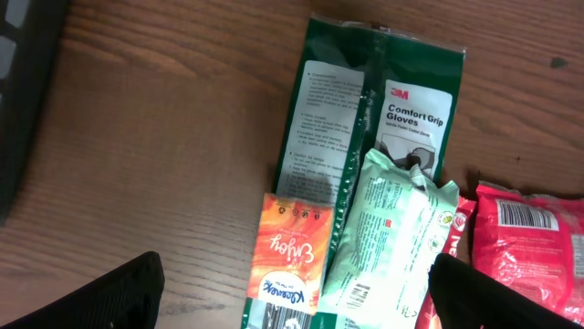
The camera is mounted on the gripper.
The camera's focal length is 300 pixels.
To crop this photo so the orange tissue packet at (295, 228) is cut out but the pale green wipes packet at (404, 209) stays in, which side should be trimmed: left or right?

left

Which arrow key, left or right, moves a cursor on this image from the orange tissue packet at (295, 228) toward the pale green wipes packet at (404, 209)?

right

